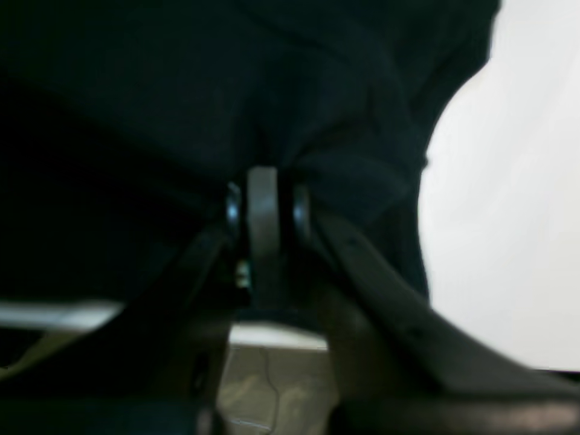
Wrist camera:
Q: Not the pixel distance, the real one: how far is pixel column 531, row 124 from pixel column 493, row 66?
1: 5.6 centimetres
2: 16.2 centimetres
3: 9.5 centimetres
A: 1
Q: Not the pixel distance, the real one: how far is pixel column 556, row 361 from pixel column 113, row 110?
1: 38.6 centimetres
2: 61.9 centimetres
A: 1
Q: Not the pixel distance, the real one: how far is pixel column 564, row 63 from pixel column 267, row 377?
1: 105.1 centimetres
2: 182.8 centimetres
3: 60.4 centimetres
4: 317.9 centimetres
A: 1
